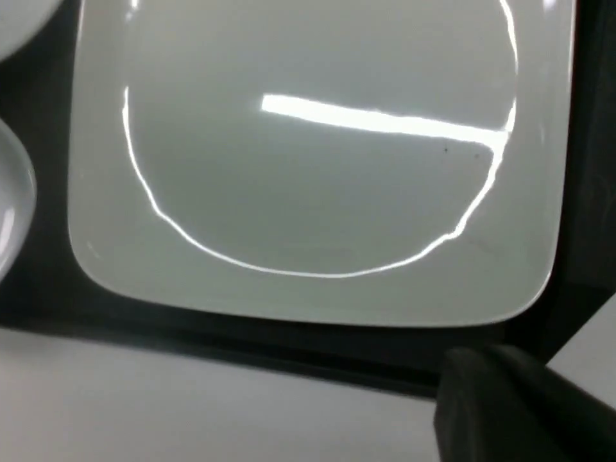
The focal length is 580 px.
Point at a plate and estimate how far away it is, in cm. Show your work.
Location: (319, 145)
Edge pixels: (70, 163), (564, 163)
Size in the image = 564 - 70 = 494 px
True size ≈ 25.2 cm
Depth = focal length * true size / size in the image = 580 * 25.2 / 494 = 29.6 cm
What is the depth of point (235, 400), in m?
0.30
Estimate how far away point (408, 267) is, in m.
0.30
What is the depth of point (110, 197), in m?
0.30
